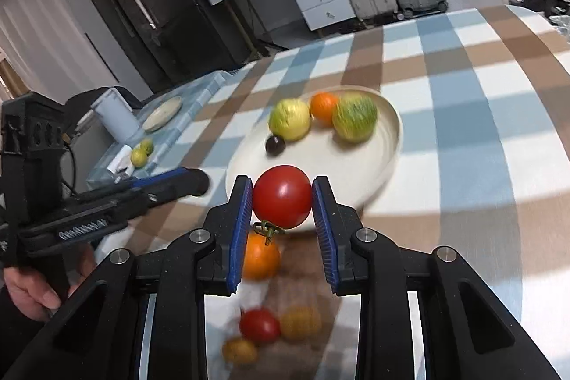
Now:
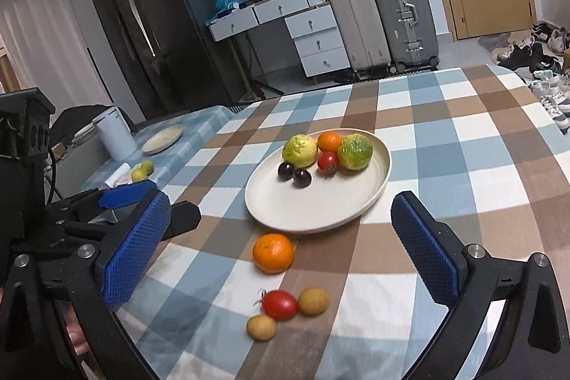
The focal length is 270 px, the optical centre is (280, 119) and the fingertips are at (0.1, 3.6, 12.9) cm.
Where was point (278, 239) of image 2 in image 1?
[259, 241]
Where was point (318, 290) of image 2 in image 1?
[303, 311]
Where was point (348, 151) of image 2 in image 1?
[345, 118]
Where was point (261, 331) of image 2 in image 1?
[240, 357]
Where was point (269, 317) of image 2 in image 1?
[248, 340]
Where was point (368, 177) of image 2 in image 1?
[374, 150]
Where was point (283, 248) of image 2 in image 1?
[265, 252]
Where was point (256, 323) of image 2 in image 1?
[233, 348]
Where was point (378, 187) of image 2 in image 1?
[387, 163]
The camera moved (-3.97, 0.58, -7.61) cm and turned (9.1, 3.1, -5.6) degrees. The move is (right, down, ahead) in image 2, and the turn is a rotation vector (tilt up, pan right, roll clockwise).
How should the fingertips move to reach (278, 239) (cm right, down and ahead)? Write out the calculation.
Same point in image 1: (259, 241)
Lens distortion: small
Without the rotation = (259, 241) rotated by (-9.1, -3.1, 5.6) degrees = (226, 294)
Shift in y = 294 - 239 = 55 px
Pixels from centre = 294 - 119 = 175 px
Depth = (focal length * move down - pixels from centre * move ahead) / shift = (270 * 0.58 - 175 * (-7.61)) / 55 = (156.6 - (-1331.75)) / 55 = 1488.35 / 55 = 27.1 cm
Right of the camera ≈ -0.2 cm
Down from the camera ≈ 13.0 cm
Offset = (right, down, depth) - fingertips = (-0.2, 13.0, 27.1) - (0.1, 3.6, 12.9) = (-0.3, 9.4, 14.2) cm
Between the fingers? no
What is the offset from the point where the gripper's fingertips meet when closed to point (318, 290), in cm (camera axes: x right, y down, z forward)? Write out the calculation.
Same point in image 1: (303, 311)
Lens distortion: too large to triangulate
Depth by eye ≈ 20.4 cm
Right of the camera ≈ 3.4 cm
Down from the camera ≈ 15.3 cm
Offset = (right, down, depth) - fingertips = (3.4, 15.3, 20.4) - (0.1, 3.6, 12.9) = (3.3, 11.7, 7.5) cm
Between the fingers? no
